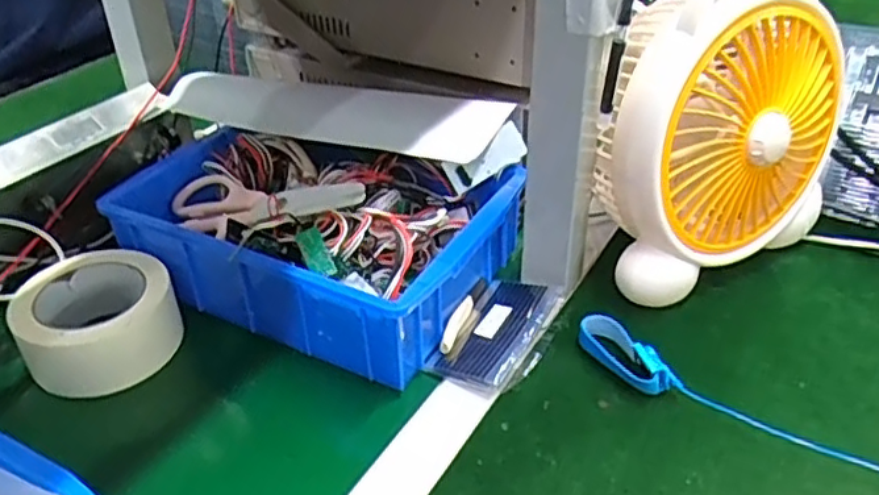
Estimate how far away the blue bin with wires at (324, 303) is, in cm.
61.6
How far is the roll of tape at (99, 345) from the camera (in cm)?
56.0
